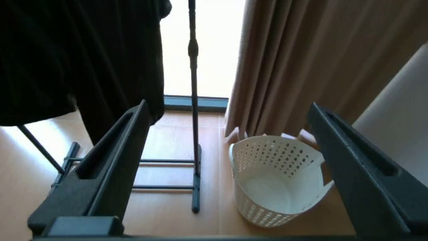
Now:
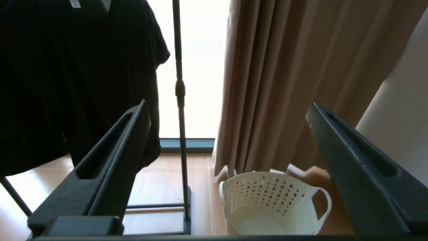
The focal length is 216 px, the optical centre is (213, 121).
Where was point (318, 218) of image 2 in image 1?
[324, 184]
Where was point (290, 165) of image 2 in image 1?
[302, 130]
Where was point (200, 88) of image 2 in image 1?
[215, 45]
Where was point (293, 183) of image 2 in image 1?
[303, 148]
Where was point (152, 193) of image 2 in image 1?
[164, 149]
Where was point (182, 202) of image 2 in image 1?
[192, 159]
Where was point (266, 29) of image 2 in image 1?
out of view
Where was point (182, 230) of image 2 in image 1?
[191, 185]
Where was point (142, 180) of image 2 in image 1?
[153, 136]
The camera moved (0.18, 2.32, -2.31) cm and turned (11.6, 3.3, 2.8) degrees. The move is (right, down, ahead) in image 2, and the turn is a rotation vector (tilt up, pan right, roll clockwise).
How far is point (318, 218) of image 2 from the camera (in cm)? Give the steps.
Match in image 1: (324, 184)
Lens distortion: small
Corrected for the turn = (324, 184) rotated by (-11.6, -3.3, -2.8) degrees = (321, 227)
Parallax in y = 227 − 218 = 9 px, too small to triangulate
Depth by eye ≈ 88.6 cm
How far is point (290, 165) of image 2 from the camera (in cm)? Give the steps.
Match in image 1: (302, 130)
Lens distortion: small
Corrected for the turn = (302, 130) rotated by (-11.6, -3.3, -2.8) degrees = (291, 170)
Parallax in y = 170 − 165 = 5 px, too small to triangulate
Depth by eye ≈ 145.6 cm
